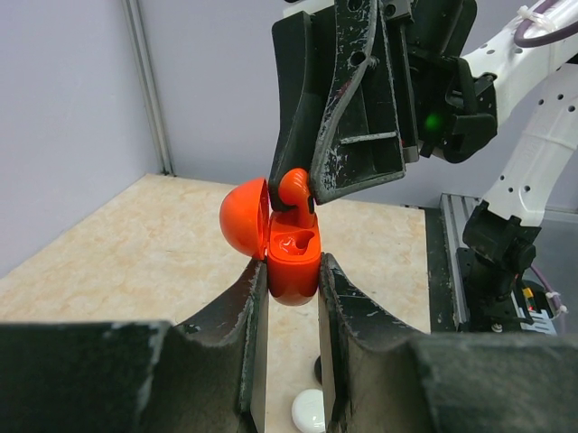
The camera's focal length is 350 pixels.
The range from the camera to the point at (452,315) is twenty-one inches.
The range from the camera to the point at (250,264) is five inches.
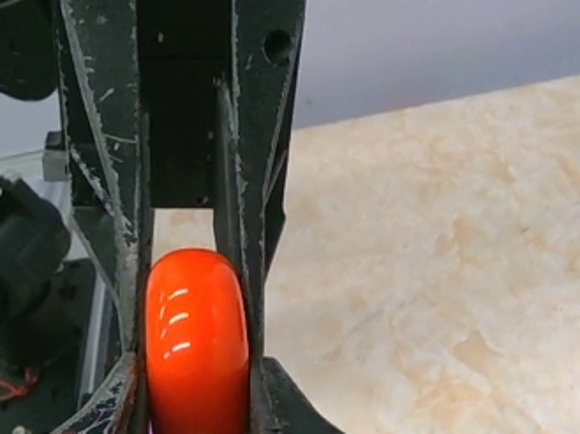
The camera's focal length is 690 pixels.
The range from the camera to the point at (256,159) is seven inches.
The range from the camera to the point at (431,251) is twenty-three inches.
